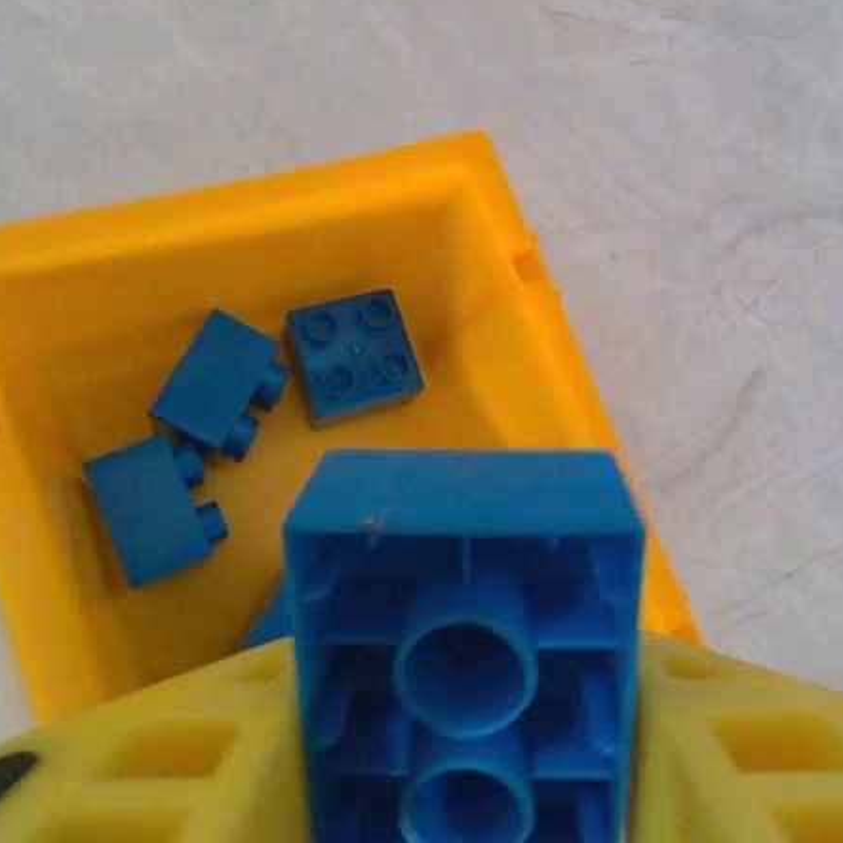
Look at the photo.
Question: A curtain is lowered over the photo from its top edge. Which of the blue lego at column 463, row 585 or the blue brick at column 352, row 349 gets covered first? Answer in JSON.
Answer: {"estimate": "the blue brick"}

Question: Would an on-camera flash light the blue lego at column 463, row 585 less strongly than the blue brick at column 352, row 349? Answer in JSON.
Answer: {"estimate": "no"}

